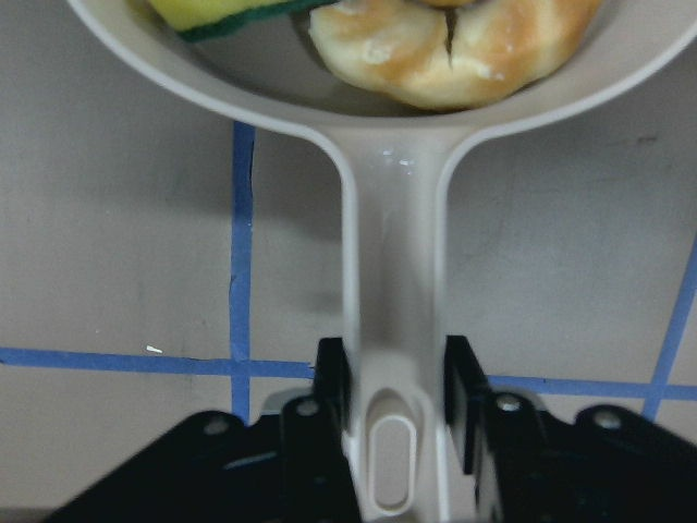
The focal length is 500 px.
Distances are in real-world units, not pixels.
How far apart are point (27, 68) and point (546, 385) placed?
0.989 feet

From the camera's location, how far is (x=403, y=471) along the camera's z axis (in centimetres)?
16.7

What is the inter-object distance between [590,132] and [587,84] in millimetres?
107

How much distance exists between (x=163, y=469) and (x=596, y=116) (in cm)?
24.4

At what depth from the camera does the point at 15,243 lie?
0.24m

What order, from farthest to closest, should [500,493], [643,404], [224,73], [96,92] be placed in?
[643,404] → [96,92] → [224,73] → [500,493]

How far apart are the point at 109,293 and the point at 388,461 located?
0.17 meters

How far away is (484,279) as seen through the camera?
26.0cm

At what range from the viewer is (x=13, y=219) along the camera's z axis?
240mm

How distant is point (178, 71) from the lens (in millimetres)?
148

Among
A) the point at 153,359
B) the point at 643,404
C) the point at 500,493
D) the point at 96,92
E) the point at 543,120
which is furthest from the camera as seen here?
the point at 643,404

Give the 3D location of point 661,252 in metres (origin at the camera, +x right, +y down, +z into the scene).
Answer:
(0.161, -0.004, 0.263)

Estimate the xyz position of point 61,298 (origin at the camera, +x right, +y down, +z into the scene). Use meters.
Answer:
(-0.145, 0.019, 0.250)

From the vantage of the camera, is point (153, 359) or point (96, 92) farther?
point (153, 359)

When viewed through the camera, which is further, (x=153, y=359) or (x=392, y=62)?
(x=153, y=359)

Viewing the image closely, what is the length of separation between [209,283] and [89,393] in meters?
0.09

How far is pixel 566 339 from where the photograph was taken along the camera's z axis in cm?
27.0

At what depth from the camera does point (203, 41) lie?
0.18m

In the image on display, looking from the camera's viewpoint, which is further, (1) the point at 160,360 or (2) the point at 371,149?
(1) the point at 160,360

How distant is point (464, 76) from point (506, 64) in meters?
0.01

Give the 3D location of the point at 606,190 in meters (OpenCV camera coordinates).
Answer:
(0.128, -0.036, 0.254)

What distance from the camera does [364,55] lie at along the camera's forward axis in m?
0.16

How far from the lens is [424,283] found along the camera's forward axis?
151 millimetres
